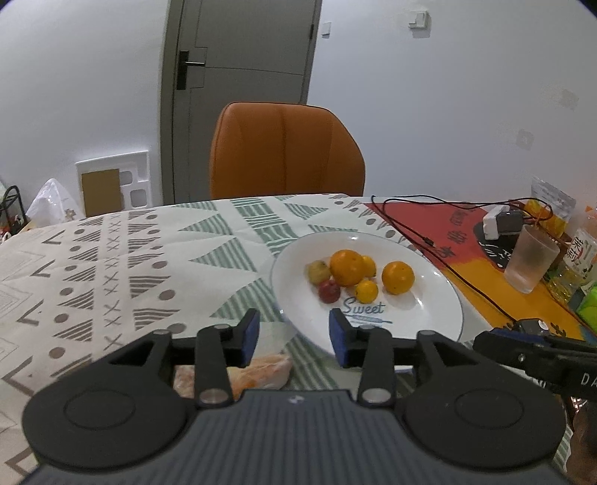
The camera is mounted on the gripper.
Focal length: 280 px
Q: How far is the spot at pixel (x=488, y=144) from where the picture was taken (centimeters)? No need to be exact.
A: 66
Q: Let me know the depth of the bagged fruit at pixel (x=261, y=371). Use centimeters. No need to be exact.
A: 19
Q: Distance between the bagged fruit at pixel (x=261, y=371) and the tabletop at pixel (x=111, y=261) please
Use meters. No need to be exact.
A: 0.24
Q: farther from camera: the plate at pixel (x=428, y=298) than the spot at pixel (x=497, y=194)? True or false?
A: false
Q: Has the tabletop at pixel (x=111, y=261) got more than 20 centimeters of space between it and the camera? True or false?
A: true
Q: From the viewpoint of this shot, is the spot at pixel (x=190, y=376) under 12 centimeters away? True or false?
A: false
